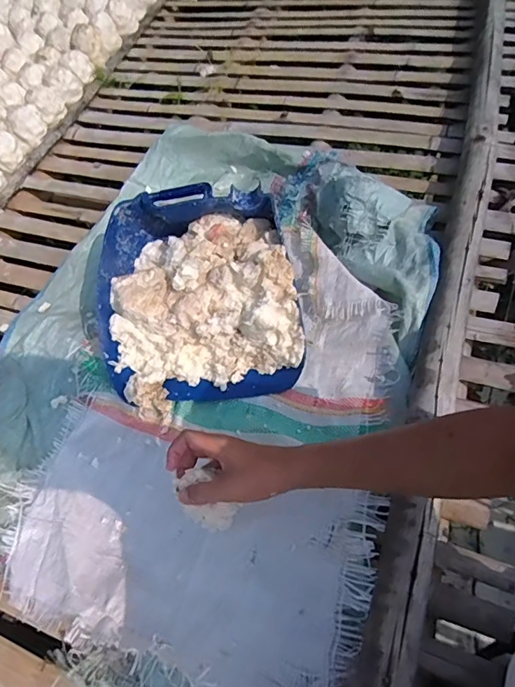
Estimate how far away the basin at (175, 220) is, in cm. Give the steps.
Edges: (200, 183), (200, 402)
Actual size: about 34.9 cm
Apparent size = 402 - 183 = 219 px
Focal length: about 480 px
Depth = focal length * actual size / apparent size = 480 * 34.9 / 219 = 76.5 cm
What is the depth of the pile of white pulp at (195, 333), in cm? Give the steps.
Edges: (112, 360), (294, 277)
Actual size: about 31.3 cm
Apparent size = sqrt((294 - 112)^2 + (360 - 277)^2) = 200 px
Depth = focal length * actual size / apparent size = 480 * 31.3 / 200 = 75.1 cm
